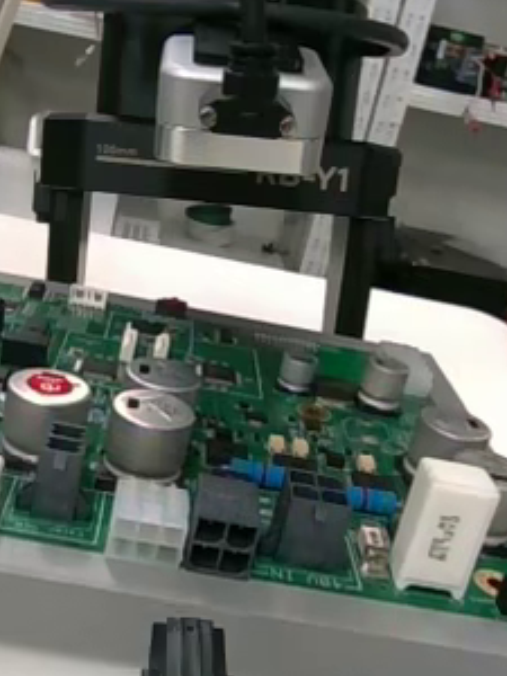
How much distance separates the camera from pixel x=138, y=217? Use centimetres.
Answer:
It's 271.6 centimetres away.
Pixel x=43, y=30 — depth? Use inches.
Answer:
About 100.4 inches.
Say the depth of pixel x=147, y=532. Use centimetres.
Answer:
I'd say 16.3 centimetres.
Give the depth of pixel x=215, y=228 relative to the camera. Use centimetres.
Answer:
Maybe 285.5 centimetres.
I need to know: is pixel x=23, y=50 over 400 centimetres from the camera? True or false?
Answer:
false
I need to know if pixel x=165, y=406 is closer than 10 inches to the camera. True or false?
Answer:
true
